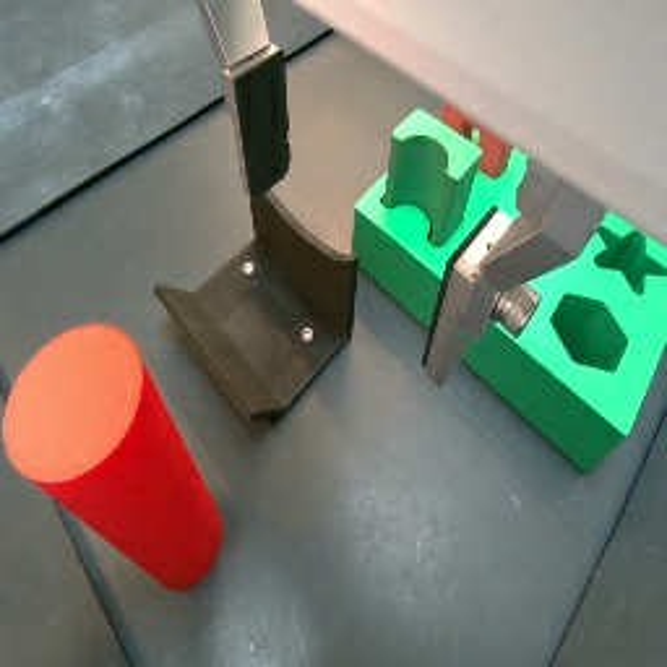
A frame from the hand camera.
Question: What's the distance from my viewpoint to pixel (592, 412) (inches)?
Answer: About 10.4 inches.

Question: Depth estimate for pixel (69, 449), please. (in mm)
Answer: About 141 millimeters.

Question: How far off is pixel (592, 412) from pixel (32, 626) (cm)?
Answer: About 34.7 centimeters.

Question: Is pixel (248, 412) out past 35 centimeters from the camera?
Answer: No.

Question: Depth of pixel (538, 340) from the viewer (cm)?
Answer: About 28.5 centimeters.

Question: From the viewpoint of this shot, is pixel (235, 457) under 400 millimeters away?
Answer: Yes.

